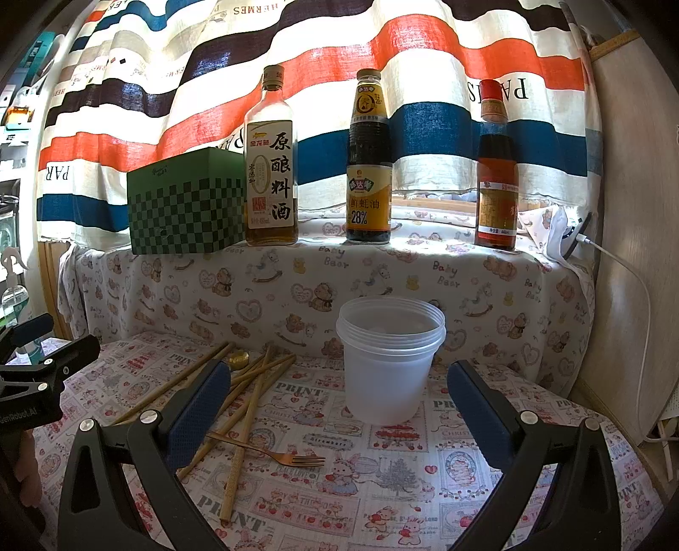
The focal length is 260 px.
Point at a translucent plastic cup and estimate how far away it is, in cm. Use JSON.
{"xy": [388, 360], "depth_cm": 19.1}
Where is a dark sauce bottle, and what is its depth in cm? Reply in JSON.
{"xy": [368, 165], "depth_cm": 29.3}
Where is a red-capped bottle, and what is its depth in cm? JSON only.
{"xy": [497, 170], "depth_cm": 27.7}
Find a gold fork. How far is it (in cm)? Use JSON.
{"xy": [280, 456], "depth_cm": 18.0}
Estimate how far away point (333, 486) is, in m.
0.155
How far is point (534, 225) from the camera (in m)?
0.324
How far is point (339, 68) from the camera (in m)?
0.272
